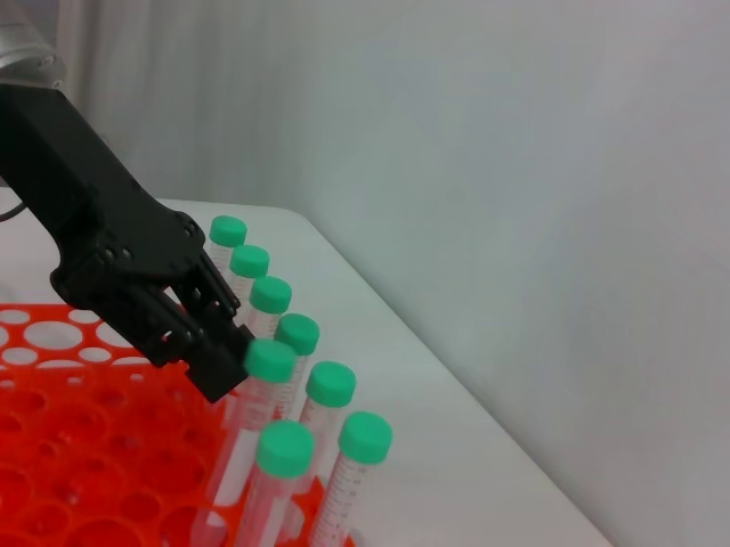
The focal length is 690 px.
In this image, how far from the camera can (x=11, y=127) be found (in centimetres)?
23.8

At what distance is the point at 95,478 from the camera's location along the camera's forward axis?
0.31 m

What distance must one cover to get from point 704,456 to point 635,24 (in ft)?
0.84

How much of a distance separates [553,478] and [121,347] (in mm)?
292

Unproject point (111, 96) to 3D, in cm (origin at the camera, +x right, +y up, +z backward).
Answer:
(-50.8, 34.8, -135.4)

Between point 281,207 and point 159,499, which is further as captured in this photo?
point 281,207

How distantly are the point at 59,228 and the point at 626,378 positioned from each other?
1.089 ft

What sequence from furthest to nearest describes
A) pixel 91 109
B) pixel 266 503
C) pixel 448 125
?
pixel 91 109
pixel 448 125
pixel 266 503

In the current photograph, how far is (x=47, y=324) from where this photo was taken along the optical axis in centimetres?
40.8

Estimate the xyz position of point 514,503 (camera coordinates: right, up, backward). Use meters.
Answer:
(0.088, -0.141, -0.430)

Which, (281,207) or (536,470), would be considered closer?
(536,470)

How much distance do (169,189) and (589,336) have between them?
810mm

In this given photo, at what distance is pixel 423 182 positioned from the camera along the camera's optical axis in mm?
589

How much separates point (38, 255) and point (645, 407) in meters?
0.43

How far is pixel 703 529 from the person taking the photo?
389 millimetres

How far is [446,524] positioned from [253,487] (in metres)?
0.17

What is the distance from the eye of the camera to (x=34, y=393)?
341 millimetres

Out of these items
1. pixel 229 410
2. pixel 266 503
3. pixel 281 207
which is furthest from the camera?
pixel 281 207

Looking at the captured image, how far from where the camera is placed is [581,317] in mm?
455

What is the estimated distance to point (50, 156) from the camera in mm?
241

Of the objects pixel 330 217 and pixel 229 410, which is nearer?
pixel 229 410

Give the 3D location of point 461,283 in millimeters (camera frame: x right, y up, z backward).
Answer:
(71, -6, -550)

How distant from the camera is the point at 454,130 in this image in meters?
0.56
